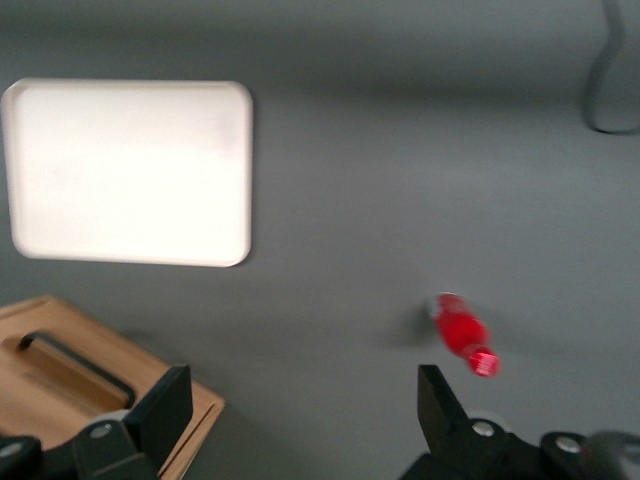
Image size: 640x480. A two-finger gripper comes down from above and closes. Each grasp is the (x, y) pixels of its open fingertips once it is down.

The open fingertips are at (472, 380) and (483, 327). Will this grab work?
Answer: Yes

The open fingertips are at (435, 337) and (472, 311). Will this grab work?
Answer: No

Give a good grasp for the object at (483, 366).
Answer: [[454, 362], [492, 336]]

